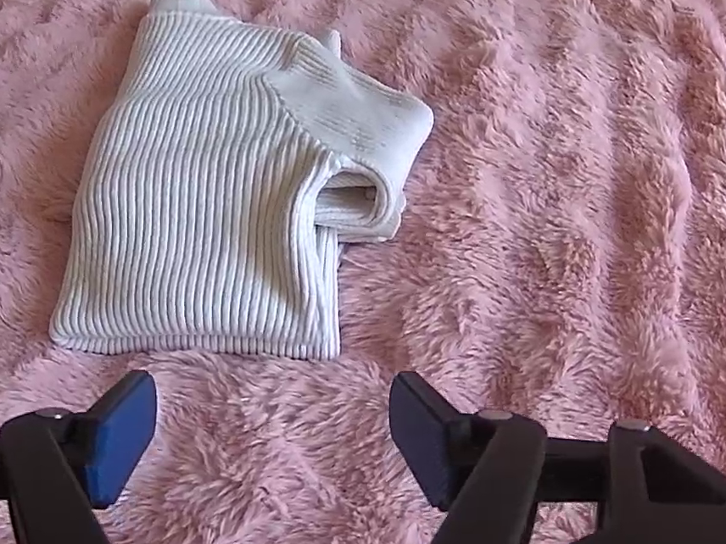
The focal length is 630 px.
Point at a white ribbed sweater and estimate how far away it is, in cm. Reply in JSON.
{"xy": [207, 210], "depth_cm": 35.0}
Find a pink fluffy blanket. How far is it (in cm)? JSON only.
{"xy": [648, 135], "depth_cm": 40.9}
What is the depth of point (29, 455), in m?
0.08
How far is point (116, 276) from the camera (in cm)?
34.2
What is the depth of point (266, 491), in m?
0.28
